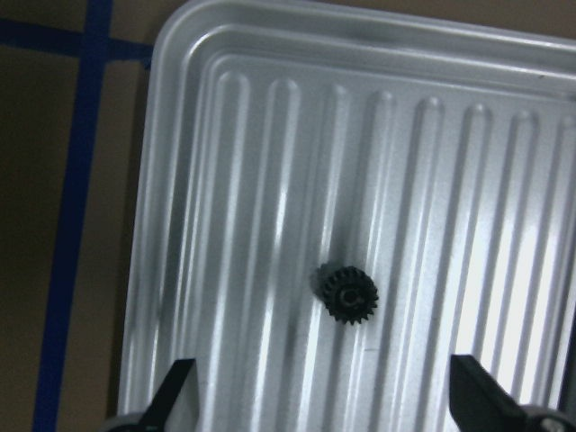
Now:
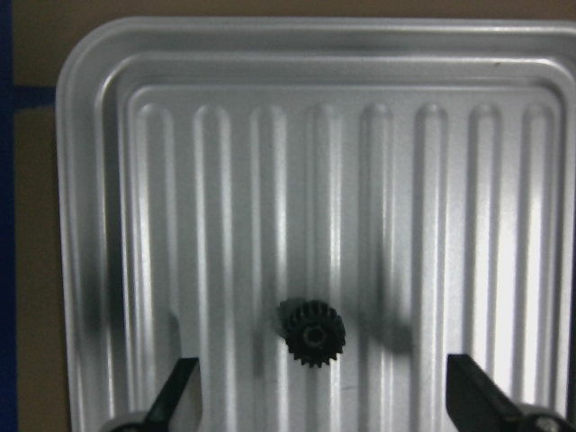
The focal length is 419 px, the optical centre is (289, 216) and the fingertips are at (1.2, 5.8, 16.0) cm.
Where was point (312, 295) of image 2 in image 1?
[350, 262]
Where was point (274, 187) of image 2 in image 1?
[331, 160]
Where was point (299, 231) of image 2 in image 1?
[347, 203]
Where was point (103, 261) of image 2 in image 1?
[169, 208]
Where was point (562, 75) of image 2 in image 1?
out of view
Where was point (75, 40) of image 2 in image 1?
[176, 4]
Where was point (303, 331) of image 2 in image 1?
[340, 291]
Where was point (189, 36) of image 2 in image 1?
[277, 14]
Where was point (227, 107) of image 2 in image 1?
[299, 83]
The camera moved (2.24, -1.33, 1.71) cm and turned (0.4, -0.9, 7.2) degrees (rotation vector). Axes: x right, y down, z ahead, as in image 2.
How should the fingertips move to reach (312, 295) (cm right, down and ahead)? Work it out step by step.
Same point in image 1: (350, 262)
Lens distortion: small
Without the rotation = (350, 262) rotated by (-0.4, 0.9, -7.2) degrees = (362, 257)
Shift in x = 362 - 312 = 50 px
Pixels from centre = 362 - 289 = 73 px
Depth = (focal length * move right - pixels from centre * move ahead) / shift = (419 * 2.24 - 73 * 1.71) / 50 = (938.56 - 124.83) / 50 = 813.73 / 50 = 16.3 cm
Right of the camera = (x - centre x) * depth / focal length = (312 - 289) * 16.3 / 419 = 0.9 cm
Down from the camera = (y - centre y) * depth / focal length = (295 - 216) * 16.3 / 419 = 3.1 cm
From the fingertips = (right, down, depth) - fingertips = (0.9, 3.1, 16.3) - (1.2, 5.8, 16.0) = (-0.3, -2.7, 0.3) cm
Would the fingertips close on that exact spot? no
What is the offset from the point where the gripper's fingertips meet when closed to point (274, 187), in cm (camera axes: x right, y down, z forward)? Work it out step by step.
Same point in image 1: (331, 160)
Lens distortion: small
Without the rotation = (331, 160) rotated by (-0.4, 0.9, -7.2) degrees = (330, 158)
Shift in x = 330 - 274 = 56 px
Pixels from centre = 330 - 289 = 41 px
Depth = (focal length * move right - pixels from centre * move ahead) / shift = (419 * 2.24 - 41 * 1.71) / 56 = (938.56 - 70.11) / 56 = 868.45 / 56 = 15.5 cm
Right of the camera = (x - centre x) * depth / focal length = (274 - 289) * 15.5 / 419 = -0.6 cm
Down from the camera = (y - centre y) * depth / focal length = (187 - 216) * 15.5 / 419 = -1.1 cm
From the fingertips = (right, down, depth) - fingertips = (-0.6, -1.1, 15.5) - (1.2, 5.8, 16.0) = (-1.8, -6.9, -0.5) cm
Would the fingertips close on that exact spot? no
